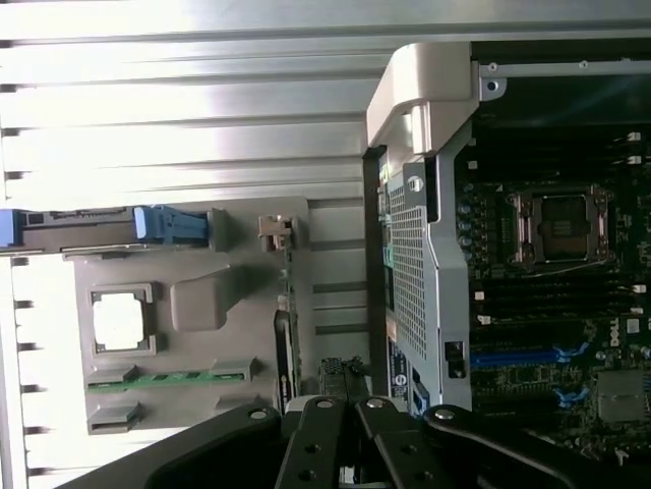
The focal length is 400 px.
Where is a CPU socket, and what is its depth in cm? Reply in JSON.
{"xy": [561, 228], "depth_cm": 36.2}
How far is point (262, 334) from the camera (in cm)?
37.4
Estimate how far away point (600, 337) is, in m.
0.370
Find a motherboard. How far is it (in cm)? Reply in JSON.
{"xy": [554, 201], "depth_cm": 36.2}
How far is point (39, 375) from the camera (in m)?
0.377
